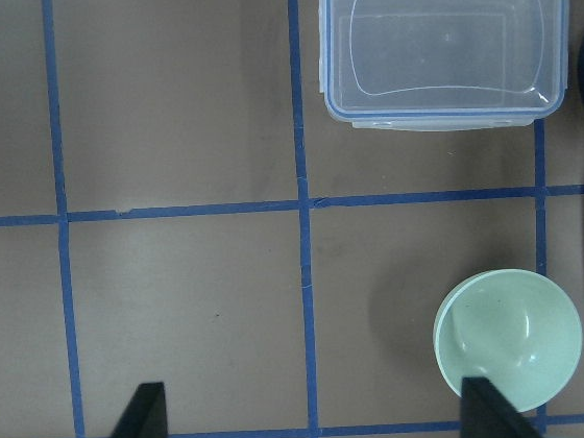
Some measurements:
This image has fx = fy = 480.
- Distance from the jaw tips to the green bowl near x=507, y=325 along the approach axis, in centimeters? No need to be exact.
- 32 centimeters
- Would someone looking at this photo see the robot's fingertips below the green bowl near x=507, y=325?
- yes
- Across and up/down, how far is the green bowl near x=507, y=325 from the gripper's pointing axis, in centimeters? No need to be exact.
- 22 centimeters to the right and 9 centimeters down
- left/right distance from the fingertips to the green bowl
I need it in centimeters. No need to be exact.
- 22 centimeters to the right
